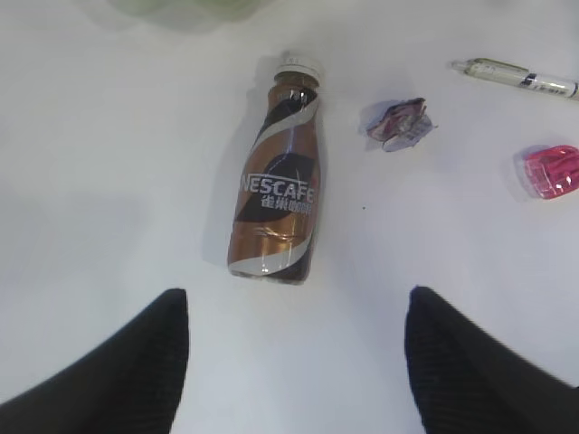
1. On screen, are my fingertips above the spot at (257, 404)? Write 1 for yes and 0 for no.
1
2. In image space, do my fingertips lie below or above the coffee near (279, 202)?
below
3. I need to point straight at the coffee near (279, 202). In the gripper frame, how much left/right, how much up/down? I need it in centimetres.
1.1 left, 3.2 down
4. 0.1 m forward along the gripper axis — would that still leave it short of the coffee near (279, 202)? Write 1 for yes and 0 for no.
1
